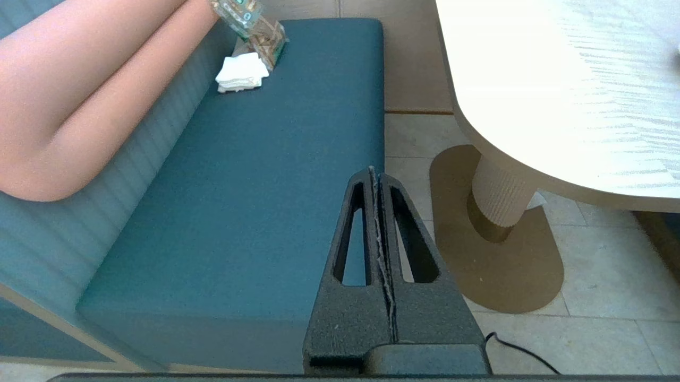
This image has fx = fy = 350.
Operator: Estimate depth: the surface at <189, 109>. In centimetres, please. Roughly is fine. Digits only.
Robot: 93
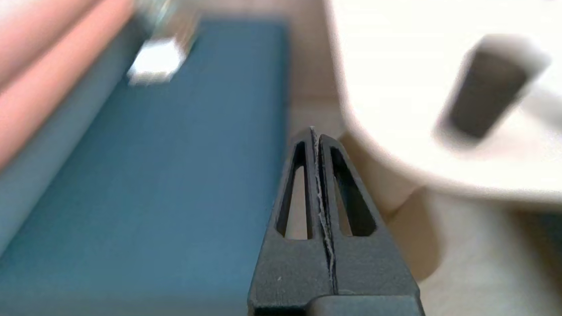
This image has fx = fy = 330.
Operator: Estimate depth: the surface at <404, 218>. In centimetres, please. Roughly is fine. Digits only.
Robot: 124
